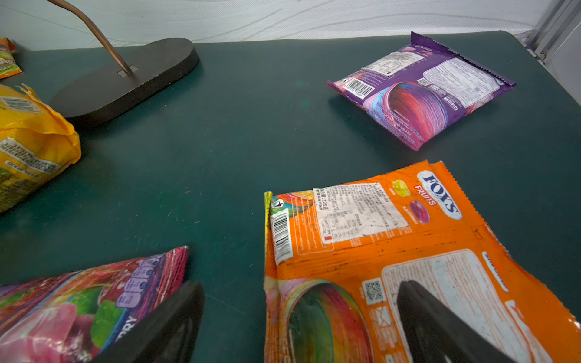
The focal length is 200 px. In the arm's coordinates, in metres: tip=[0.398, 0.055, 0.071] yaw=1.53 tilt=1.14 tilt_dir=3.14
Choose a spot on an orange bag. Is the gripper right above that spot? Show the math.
Orange bag: at (392, 239)
Spot straight below the gripper: (302, 305)
Gap right in the image ~ 0.063 m
Gap up in the image ~ 0.037 m
Image right, in the arm's axes = (cos(yaw), sin(yaw)) = (cos(1.53), sin(1.53)) = (0.041, 0.999)
Image up, in the arm's axes = (-sin(yaw), cos(yaw)) = (-0.999, 0.041)
Move = gap right * image right + gap up * image up = 0.063 * (0.041, 0.999) + 0.037 * (-0.999, 0.041) = (-0.034, 0.064) m
Goal = tip + move = (0.398, 0.055) + (-0.034, 0.064) = (0.364, 0.119) m
Distance to move = sqrt((-0.034)**2 + 0.064**2) = 0.072 m
Lined up (within 0.02 m)? 0.072 >= 0.02, so no
